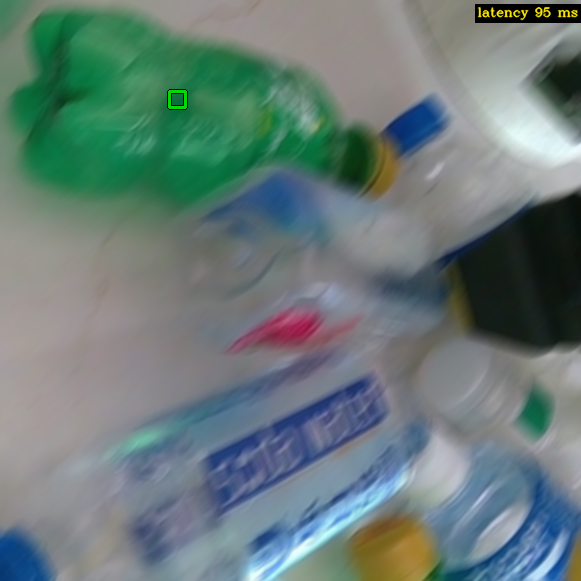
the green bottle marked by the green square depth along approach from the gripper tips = 15.5 centimeters
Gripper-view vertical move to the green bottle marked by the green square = Up
